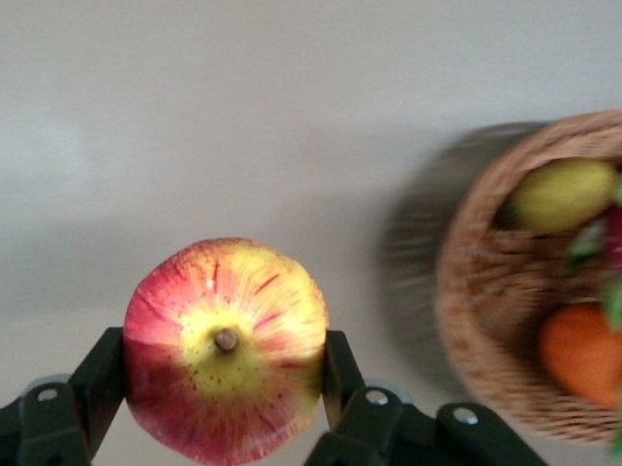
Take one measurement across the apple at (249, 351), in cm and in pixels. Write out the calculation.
True size ≈ 6.3 cm
Endpoints: (124, 351), (323, 351)
Size in pixels = 323 - 124 = 199 px
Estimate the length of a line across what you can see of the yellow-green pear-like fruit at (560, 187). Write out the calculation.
True size ≈ 4.8 cm
Endpoints: (554, 161), (569, 228)
Size in pixels = sqrt((569 - 554)^2 + (228 - 161)^2) = 69 px
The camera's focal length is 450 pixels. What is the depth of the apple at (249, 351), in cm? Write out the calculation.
Depth = focal length * true size / size in pixels = 450 * 6.3 / 199 = 14.2 cm
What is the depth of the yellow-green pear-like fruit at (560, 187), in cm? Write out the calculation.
Depth = focal length * true size / size in pixels = 450 * 4.8 / 69 = 31.3 cm
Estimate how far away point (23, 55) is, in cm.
35.8
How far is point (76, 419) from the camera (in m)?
0.100
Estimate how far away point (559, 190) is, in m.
0.308
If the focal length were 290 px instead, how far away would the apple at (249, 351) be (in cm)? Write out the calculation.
Depth = focal length * true size / size in pixels = 290 * 6.3 / 199 = 9.2 cm
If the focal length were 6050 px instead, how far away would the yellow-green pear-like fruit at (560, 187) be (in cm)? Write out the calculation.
Depth = focal length * true size / size in pixels = 6050 * 4.8 / 69 = 420.9 cm
